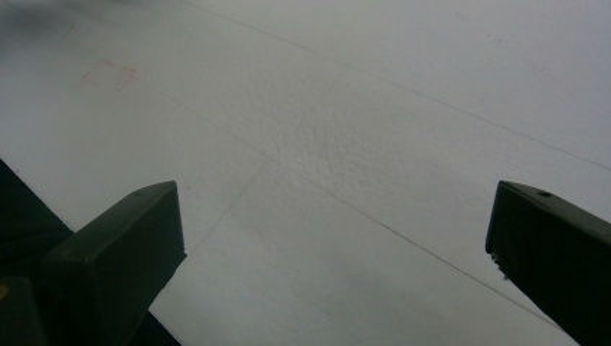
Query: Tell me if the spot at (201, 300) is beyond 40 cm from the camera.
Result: no
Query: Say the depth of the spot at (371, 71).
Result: approximately 22.6 cm
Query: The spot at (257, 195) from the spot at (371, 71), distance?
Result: approximately 12.1 cm
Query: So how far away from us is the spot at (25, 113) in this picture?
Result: approximately 25.4 cm
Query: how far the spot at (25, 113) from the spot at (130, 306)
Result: approximately 27.9 cm
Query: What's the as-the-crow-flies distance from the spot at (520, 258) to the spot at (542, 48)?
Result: approximately 20.4 cm
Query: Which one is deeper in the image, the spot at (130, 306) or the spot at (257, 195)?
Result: the spot at (257, 195)
